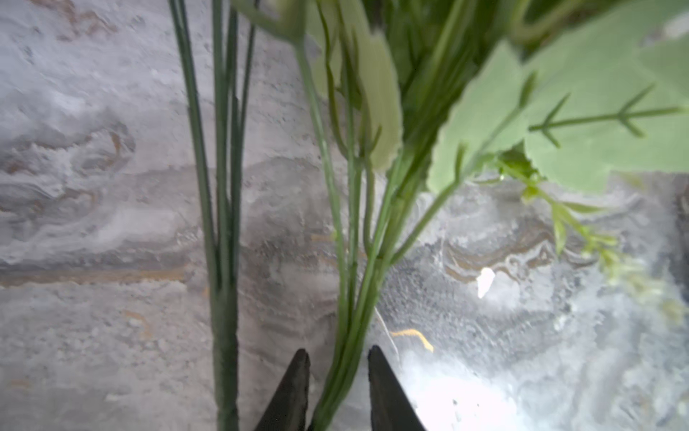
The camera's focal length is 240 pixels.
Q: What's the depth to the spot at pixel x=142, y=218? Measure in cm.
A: 10.9
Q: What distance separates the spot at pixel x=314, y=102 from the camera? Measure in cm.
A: 11.5
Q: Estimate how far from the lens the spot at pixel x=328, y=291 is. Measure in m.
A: 0.108
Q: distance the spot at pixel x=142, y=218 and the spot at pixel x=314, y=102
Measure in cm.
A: 9.3
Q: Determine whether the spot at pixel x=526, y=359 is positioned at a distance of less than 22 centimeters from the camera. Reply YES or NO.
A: YES
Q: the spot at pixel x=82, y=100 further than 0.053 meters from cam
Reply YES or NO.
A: YES
